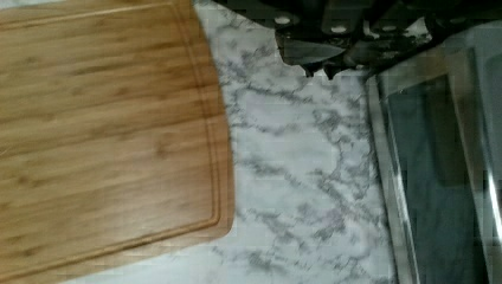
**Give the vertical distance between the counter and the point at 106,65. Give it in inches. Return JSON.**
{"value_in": 0.8}

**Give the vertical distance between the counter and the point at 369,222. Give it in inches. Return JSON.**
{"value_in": 0.0}

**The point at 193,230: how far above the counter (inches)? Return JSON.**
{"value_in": 0.6}

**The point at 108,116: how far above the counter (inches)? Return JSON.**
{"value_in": 0.7}

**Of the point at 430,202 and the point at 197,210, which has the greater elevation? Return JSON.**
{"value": "point at 430,202"}

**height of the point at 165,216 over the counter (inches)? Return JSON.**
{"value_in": 0.7}

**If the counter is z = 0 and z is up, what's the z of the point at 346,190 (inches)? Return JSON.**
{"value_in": 0.0}

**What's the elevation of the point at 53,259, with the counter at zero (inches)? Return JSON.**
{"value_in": 0.7}

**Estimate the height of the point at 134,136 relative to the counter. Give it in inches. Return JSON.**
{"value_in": 0.7}

